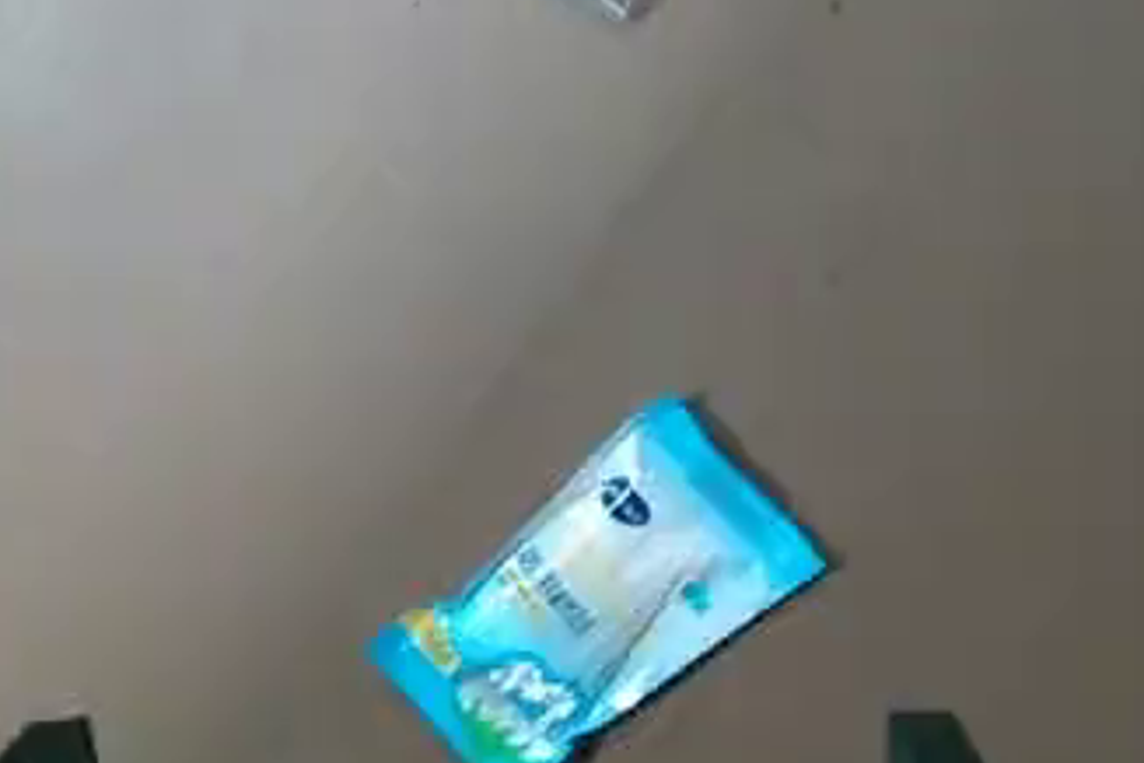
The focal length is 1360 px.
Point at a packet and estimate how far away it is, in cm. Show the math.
Position in the image: (655, 551)
Edge pixels: (445, 734), (747, 478)
Apparent size = √((747 - 445)² + (734 - 478)²) = 396 px
Real size ≈ 17.1 cm
Depth = focal length × real size / apparent size = 1360 × 17.1 / 396 = 58.7 cm
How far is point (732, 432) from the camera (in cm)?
53.9
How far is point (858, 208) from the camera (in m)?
0.513
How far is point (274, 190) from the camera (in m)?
0.560
